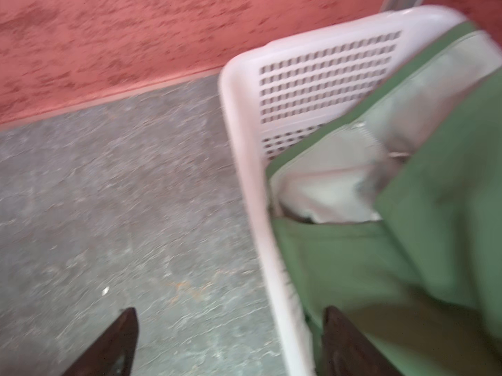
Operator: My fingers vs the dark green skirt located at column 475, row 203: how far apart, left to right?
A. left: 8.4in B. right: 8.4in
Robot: B
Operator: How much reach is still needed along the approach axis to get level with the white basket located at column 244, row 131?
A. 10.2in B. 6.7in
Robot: B
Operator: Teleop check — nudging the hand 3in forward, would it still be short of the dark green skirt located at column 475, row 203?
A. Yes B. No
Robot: A
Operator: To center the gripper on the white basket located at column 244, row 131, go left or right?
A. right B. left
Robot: A
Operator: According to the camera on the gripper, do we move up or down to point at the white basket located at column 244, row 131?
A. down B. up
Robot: B
